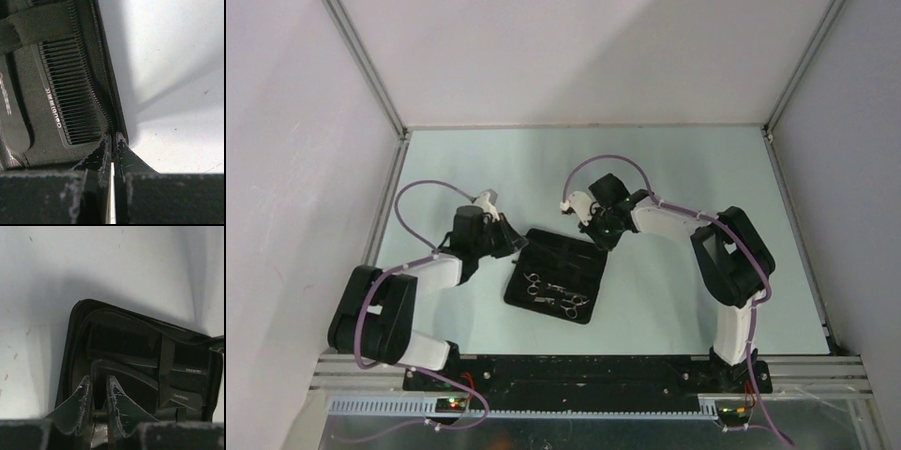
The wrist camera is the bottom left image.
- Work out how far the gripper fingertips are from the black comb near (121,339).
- 68 mm.
